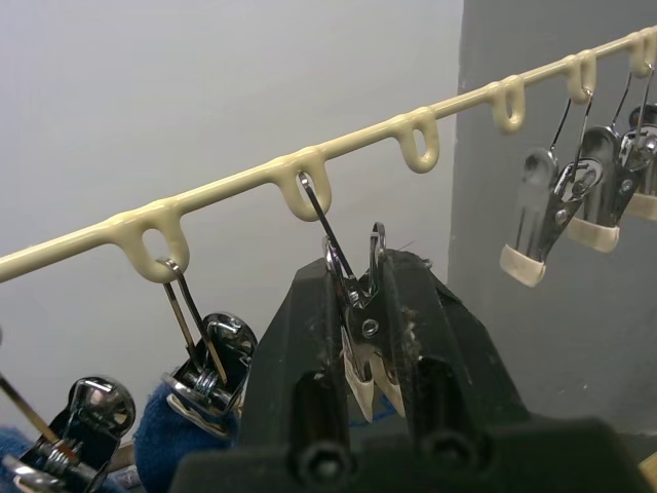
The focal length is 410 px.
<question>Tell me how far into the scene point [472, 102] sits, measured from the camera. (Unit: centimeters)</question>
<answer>That's 15.4 cm.</answer>
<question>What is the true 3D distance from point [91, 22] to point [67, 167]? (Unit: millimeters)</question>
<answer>Roughly 177 mm.</answer>
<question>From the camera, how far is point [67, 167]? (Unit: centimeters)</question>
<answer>I'd say 51.3 cm.</answer>
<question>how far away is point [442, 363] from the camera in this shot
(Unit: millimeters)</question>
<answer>Approximately 65 mm.</answer>
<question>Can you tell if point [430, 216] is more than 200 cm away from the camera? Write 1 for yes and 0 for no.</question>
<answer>0</answer>
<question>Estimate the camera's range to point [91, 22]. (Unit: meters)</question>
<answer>Depth: 0.467 m.</answer>
